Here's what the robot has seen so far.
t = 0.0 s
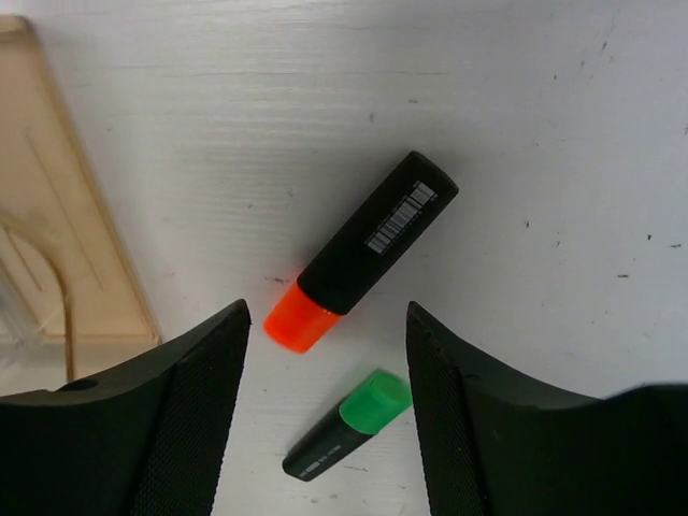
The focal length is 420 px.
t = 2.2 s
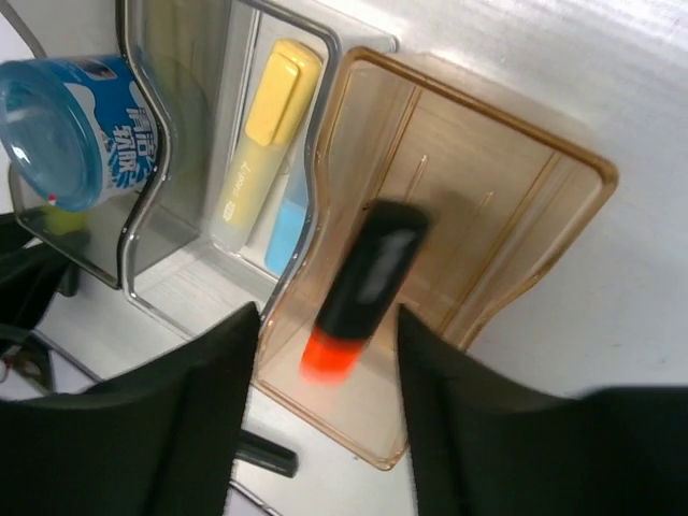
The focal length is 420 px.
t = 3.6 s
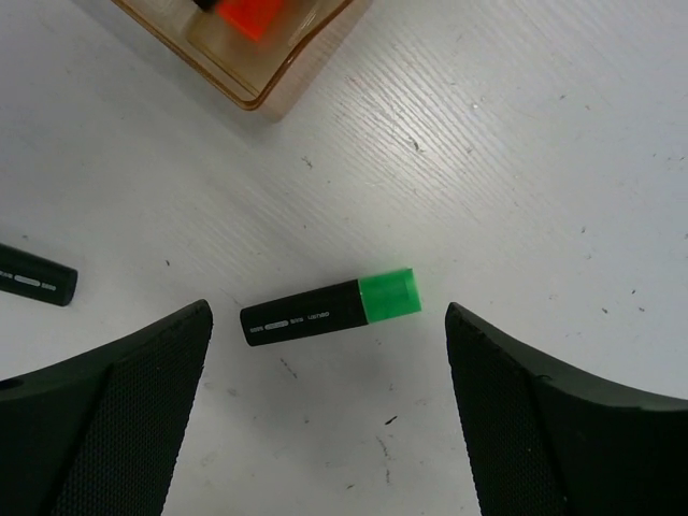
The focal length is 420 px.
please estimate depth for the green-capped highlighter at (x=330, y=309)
240 mm.
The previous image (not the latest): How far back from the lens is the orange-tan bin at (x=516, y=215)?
180 mm.
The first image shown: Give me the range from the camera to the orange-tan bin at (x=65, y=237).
189 mm.
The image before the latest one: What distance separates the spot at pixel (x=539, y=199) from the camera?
173 mm.
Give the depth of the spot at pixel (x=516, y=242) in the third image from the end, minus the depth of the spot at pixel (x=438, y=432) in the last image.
-94 mm.
